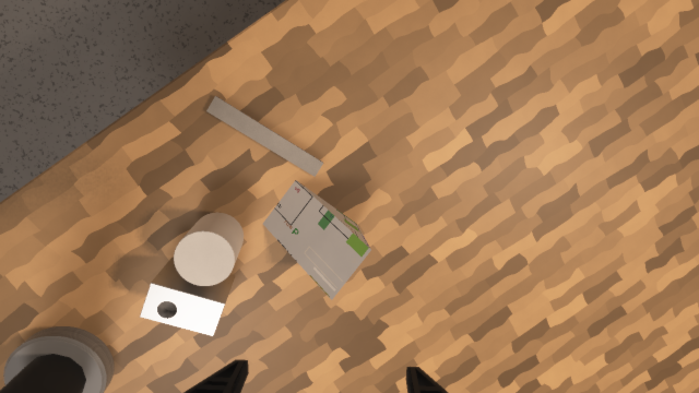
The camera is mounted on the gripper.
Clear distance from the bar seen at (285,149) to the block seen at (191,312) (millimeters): 130 mm
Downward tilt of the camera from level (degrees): 75°
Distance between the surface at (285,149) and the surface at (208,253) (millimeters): 118 mm
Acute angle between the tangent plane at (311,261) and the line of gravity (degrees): 45°
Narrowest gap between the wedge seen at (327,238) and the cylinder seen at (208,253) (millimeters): 20 mm
